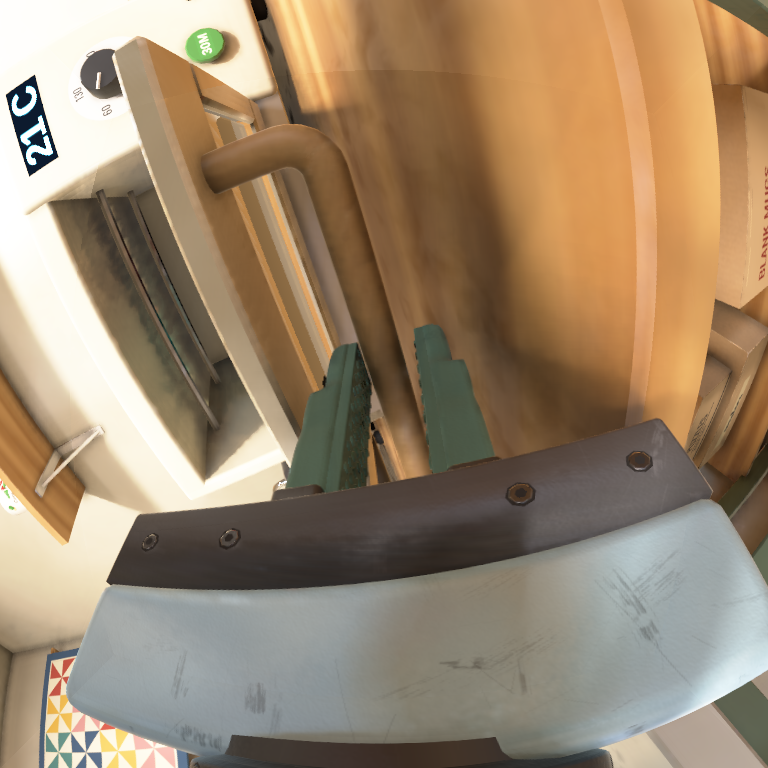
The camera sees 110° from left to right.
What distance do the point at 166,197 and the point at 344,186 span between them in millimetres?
51

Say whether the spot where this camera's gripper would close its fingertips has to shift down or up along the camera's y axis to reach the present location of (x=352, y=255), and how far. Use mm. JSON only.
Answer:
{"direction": "up", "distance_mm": 29}

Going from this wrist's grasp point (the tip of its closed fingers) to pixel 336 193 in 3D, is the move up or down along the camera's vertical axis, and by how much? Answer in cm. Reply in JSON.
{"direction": "up", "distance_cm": 4.5}

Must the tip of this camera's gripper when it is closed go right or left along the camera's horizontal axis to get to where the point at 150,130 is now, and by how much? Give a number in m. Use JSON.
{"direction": "left", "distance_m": 0.064}

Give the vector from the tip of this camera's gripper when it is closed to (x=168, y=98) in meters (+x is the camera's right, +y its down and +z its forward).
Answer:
(-0.061, -0.067, -0.074)

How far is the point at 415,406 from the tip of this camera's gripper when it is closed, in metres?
0.02

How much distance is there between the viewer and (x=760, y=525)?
0.61 meters

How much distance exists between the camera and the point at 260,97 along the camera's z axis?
20.5 centimetres

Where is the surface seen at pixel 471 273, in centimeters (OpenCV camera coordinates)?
(2.9, -3.7, 12.7)

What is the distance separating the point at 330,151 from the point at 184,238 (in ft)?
0.16

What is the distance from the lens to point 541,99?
0.06 m

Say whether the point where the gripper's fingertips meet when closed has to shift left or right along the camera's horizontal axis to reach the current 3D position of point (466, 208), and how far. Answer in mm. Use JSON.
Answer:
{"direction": "right", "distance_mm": 22}

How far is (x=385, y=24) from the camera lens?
0.09 meters

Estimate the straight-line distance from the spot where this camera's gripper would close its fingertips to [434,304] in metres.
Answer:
0.04

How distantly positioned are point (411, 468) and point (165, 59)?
0.17 meters

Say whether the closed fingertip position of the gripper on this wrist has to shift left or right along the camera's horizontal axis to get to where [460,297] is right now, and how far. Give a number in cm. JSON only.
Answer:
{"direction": "right", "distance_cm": 2.5}

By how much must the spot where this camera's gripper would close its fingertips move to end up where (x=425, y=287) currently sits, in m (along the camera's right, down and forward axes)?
(0.015, -0.032, 0.019)

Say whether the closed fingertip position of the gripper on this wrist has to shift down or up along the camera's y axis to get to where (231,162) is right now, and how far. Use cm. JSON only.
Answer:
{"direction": "up", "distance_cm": 5.3}

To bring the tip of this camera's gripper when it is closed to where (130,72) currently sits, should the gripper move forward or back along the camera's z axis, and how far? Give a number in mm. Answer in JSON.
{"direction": "back", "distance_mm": 85}

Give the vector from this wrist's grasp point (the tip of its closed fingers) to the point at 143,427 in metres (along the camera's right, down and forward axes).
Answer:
(-0.195, 0.045, 0.126)
